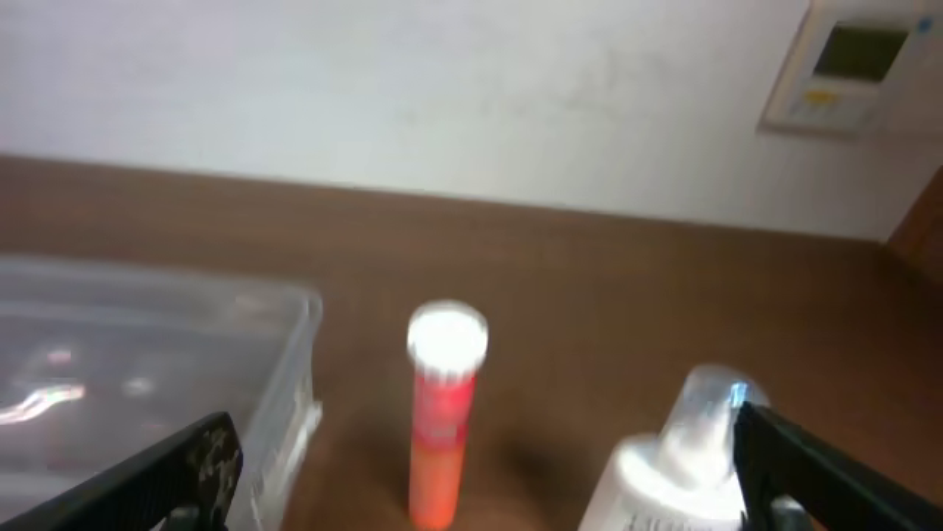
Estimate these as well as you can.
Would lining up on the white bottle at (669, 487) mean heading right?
Yes.
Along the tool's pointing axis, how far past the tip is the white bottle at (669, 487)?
~6.7 centimeters.
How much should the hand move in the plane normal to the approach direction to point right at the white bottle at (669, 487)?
8.2 centimeters right, then 9.2 centimeters down.
